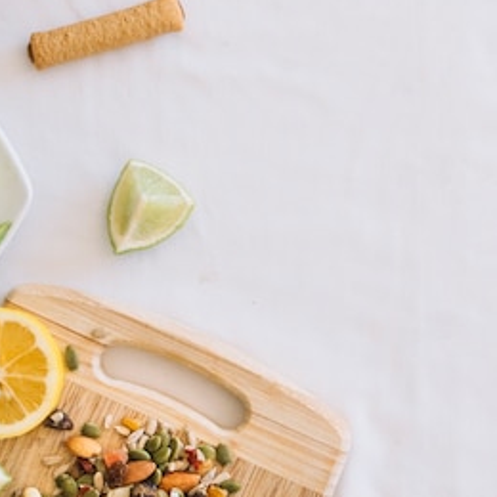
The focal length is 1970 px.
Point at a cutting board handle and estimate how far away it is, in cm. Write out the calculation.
Location: (209, 358)
Endpoints: (14, 289), (343, 450)
Span in the image = sqrt((343 - 14)^2 + (450 - 289)^2) = 366 px
Actual span ≈ 17.4 cm
Depth = focal length * actual span / span in the image = 1970 * 17.4 / 366 = 93.7 cm
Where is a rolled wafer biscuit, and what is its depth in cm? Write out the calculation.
Location: (108, 31)
Endpoints: (29, 54), (182, 8)
Span in the image = sqrt((182 - 29)^2 + (54 - 8)^2) = 160 px
Actual span ≈ 7.6 cm
Depth = focal length * actual span / span in the image = 1970 * 7.6 / 160 = 93.6 cm
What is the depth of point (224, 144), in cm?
95.4
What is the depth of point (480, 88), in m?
0.96
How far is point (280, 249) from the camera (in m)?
0.95
